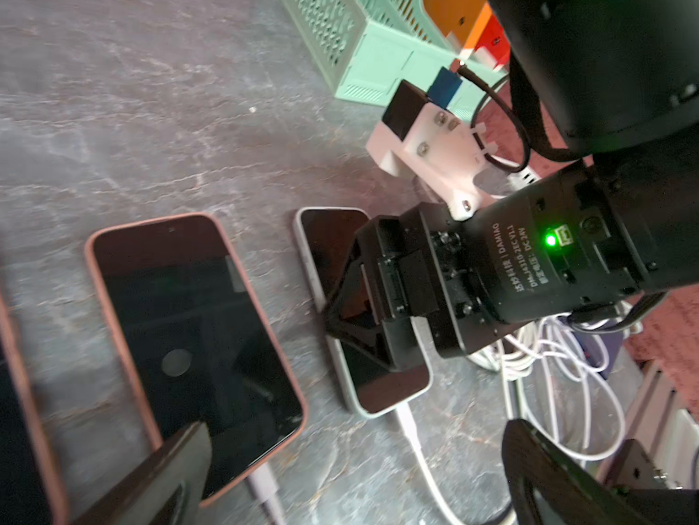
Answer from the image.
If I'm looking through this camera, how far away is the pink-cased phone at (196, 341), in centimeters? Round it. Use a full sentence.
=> The distance between the lens and the pink-cased phone at (196, 341) is 18 centimeters.
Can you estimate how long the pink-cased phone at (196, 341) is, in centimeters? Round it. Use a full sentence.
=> Based on the photo, the length of the pink-cased phone at (196, 341) is estimated at 15 centimeters.
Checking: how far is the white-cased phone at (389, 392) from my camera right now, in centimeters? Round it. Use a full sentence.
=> The white-cased phone at (389, 392) lies at roughly 22 centimeters from the camera.
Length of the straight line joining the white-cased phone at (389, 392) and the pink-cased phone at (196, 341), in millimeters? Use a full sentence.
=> The straight-line distance between the white-cased phone at (389, 392) and the pink-cased phone at (196, 341) is 133 millimeters.
